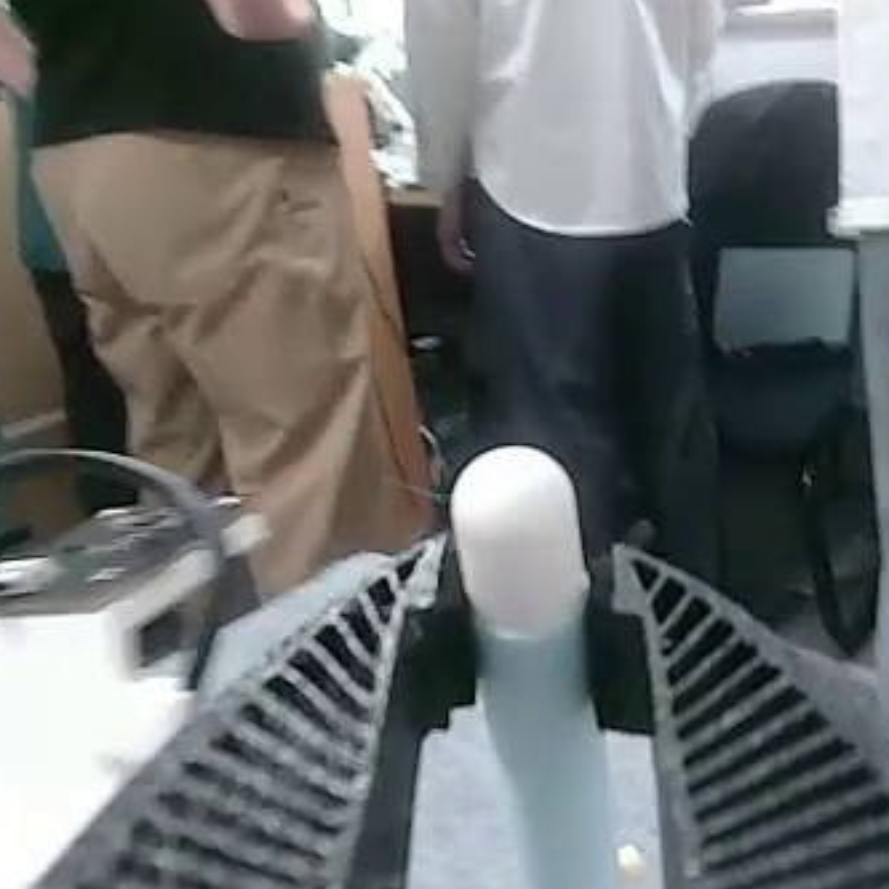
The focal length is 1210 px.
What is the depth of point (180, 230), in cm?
109.0
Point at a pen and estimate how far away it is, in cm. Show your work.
Location: (545, 804)
Opposite edges: (493, 743), (599, 728)
Size in pixels = √((599 − 493)² + (743 − 728)²) = 107 px
Physical size ≈ 1.2 cm
Depth = focal length × physical size / size in pixels = 1210 × 1.2 / 107 = 13.6 cm
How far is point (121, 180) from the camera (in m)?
1.08
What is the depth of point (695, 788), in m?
0.09
